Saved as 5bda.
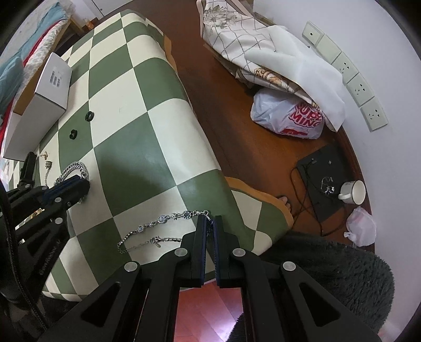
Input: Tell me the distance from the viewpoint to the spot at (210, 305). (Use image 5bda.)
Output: Depth: 53.0 centimetres.
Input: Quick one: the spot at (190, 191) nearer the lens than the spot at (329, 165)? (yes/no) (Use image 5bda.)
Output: Yes
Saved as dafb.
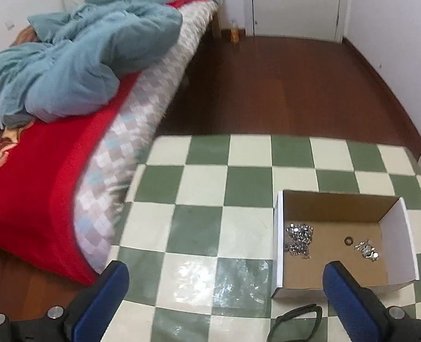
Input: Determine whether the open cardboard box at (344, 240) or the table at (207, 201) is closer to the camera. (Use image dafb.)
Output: The open cardboard box is closest.
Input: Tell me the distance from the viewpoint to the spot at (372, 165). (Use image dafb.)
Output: The spot at (372, 165) sits about 36.3 centimetres away.
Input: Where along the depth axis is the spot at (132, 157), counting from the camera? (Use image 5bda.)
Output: Its depth is about 14.0 centimetres.
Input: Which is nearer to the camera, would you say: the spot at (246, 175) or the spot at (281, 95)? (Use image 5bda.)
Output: That would be the spot at (281, 95).
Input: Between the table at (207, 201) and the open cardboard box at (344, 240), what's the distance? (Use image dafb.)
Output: 21.6 centimetres or so.
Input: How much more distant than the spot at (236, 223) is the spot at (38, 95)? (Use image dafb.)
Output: About 11.5 centimetres further away.
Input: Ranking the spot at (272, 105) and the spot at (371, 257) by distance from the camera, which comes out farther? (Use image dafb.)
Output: The spot at (272, 105), it's more distant.
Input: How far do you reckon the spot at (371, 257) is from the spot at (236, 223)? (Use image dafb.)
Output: Around 20.7 centimetres, point to point.
